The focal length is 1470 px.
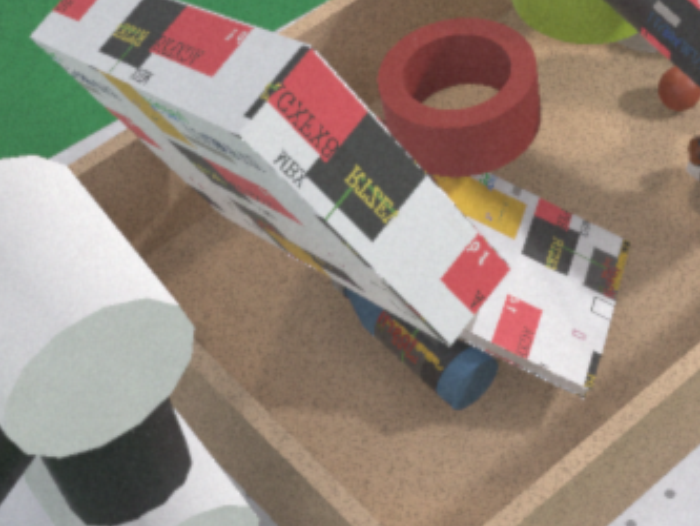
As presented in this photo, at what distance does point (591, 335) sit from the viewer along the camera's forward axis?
1.00m

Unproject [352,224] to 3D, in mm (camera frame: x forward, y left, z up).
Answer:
(757, -1, 20)

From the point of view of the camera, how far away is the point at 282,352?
104.7cm

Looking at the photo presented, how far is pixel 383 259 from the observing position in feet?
2.54

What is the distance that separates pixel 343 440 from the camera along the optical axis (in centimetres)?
100.0

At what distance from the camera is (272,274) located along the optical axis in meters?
1.09

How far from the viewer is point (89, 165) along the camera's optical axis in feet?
3.31

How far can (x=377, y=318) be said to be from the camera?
101.8cm

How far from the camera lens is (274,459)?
88.0cm

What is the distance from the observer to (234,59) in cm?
75.4
